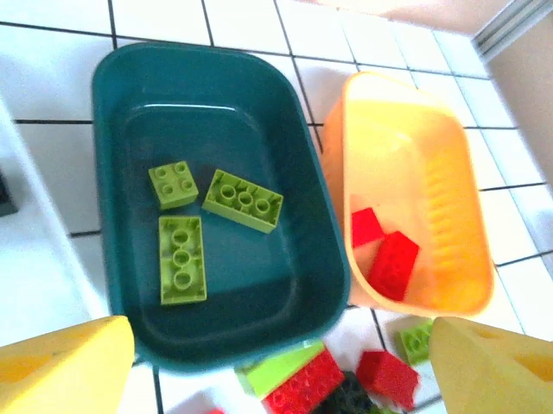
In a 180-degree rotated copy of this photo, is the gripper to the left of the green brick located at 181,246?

yes

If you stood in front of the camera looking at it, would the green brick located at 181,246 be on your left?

no

